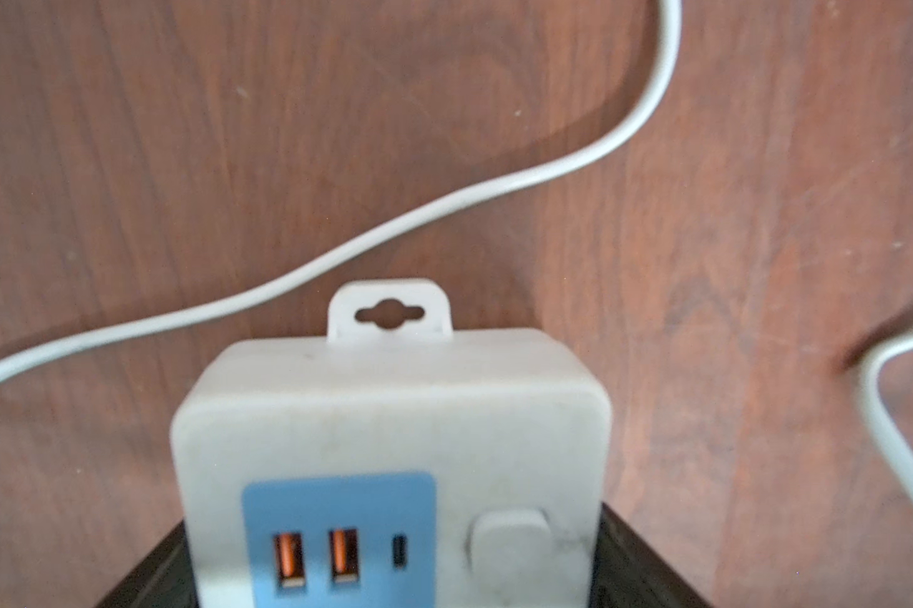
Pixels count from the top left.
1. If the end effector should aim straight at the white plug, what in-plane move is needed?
2 millimeters left and 33 millimeters up
